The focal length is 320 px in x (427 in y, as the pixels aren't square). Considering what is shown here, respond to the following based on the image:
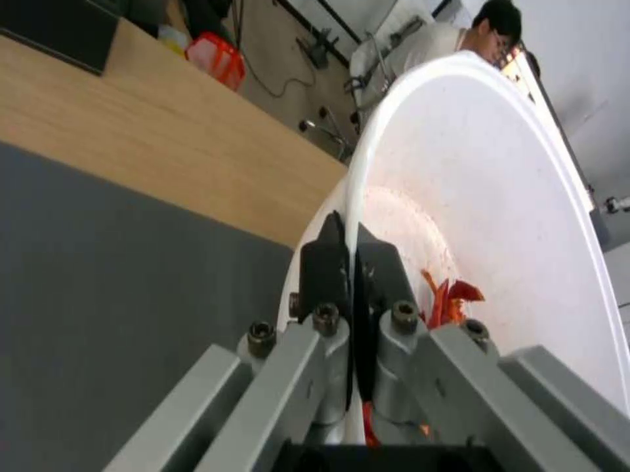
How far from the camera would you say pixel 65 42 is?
40.2cm

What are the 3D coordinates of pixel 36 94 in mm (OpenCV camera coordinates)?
(-326, -126, 378)

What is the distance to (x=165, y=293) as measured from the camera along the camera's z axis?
1.293ft

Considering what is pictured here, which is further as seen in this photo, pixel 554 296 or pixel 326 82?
pixel 326 82

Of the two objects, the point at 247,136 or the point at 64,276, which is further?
the point at 247,136

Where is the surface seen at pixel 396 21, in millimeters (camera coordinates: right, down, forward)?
(570, -1099, 2168)

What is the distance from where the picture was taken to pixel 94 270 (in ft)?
1.149

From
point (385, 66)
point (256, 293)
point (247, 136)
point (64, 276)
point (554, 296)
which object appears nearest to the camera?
point (554, 296)

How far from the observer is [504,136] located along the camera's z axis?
0.205 m

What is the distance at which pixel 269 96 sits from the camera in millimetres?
2218

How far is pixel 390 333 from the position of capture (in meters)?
0.092

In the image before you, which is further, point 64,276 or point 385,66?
point 385,66

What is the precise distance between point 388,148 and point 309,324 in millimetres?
134

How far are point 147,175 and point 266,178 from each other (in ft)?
0.760

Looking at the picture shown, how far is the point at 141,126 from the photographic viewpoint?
1.520 feet

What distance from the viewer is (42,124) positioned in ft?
1.215

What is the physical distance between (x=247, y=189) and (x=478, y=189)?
426 millimetres

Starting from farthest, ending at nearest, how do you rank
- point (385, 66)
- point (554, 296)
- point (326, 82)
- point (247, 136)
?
point (326, 82) > point (385, 66) > point (247, 136) > point (554, 296)

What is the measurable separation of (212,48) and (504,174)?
1.525 metres

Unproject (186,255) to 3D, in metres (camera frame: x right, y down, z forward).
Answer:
(-0.171, 0.018, 0.433)

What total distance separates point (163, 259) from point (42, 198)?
0.430 feet

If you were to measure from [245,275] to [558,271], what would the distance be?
38.7cm

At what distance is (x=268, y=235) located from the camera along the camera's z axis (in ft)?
1.889
